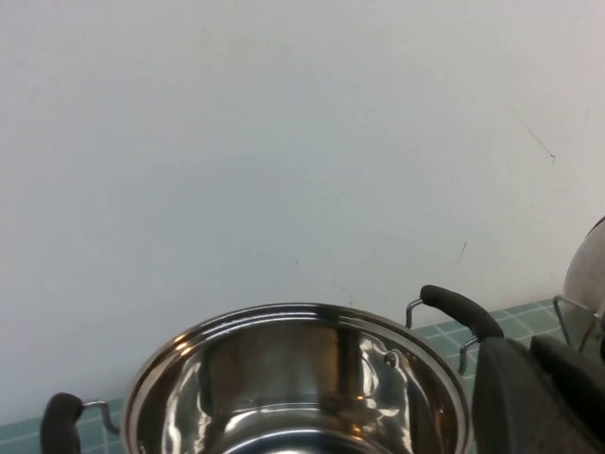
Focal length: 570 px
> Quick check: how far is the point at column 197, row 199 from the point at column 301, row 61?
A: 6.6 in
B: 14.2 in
A
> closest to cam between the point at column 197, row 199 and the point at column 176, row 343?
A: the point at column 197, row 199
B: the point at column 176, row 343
B
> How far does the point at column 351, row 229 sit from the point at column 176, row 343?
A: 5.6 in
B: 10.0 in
B
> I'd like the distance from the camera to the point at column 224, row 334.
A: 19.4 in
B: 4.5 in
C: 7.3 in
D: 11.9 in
A
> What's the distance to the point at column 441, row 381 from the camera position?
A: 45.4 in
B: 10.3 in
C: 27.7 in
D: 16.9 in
D
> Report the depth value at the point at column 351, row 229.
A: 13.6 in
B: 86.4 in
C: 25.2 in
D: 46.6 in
C
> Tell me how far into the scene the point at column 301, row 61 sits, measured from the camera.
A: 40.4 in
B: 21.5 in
B
